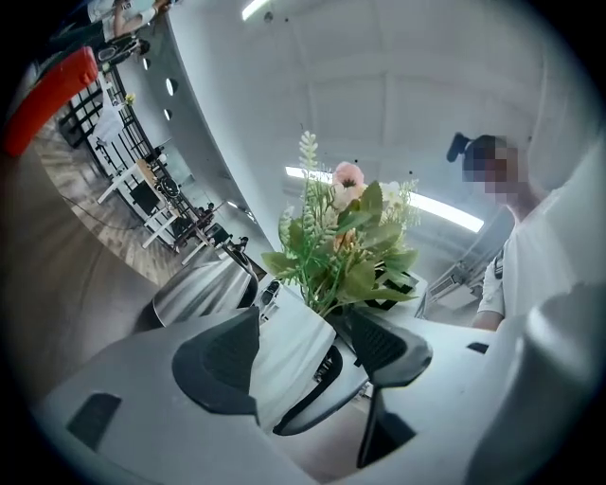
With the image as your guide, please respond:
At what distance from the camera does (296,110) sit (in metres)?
2.27

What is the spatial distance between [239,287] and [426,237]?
3262mm

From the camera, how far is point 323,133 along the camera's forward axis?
238.1 cm

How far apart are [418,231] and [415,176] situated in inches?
43.32

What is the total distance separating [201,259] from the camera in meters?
0.22

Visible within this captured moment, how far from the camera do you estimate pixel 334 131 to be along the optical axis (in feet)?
7.32

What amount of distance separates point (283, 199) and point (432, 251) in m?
4.07

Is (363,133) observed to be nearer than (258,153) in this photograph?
Yes

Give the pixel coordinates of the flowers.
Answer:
(346,237)

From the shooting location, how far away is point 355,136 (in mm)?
2092

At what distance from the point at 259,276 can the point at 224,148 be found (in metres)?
4.38

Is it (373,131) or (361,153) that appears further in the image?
(361,153)

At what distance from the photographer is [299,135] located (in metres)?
2.68

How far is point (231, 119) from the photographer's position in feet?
7.12

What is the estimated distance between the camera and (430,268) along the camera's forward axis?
2674 millimetres

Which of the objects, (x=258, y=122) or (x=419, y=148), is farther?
(x=258, y=122)

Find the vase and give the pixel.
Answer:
(289, 346)

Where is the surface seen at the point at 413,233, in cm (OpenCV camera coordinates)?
(217.0, -15.6, 252.1)

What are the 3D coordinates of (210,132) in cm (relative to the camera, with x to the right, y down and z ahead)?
(-185.7, -211.8, 206.8)
